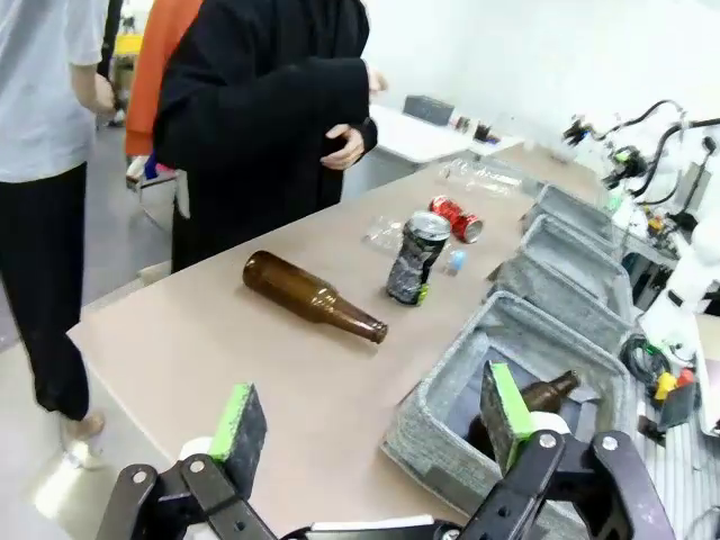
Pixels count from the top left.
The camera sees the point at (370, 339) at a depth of 47.3 cm.
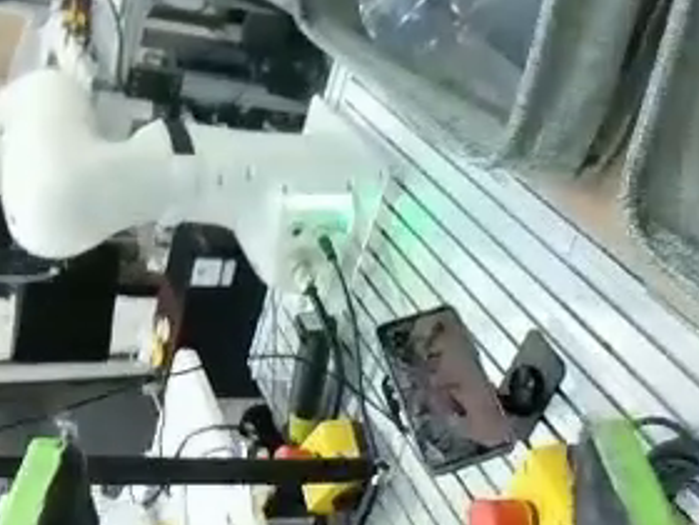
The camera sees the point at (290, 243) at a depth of 99.3 cm.
